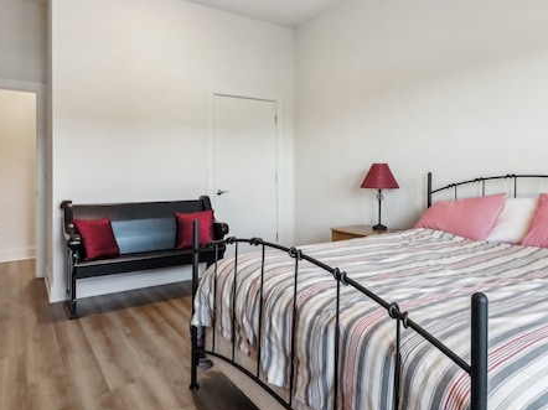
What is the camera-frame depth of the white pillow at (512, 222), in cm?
242.4
